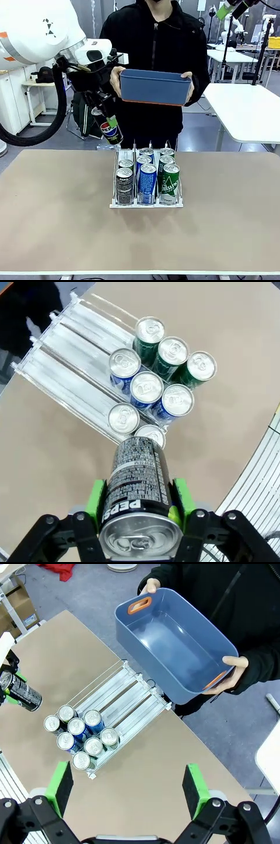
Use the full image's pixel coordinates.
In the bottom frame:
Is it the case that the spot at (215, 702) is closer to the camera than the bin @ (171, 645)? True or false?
false
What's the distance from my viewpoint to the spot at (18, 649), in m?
0.818
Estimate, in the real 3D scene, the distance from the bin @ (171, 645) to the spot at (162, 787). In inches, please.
17.9
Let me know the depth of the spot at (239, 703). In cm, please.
182.6
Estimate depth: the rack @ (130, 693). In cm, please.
77.1
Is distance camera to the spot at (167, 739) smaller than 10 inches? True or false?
false
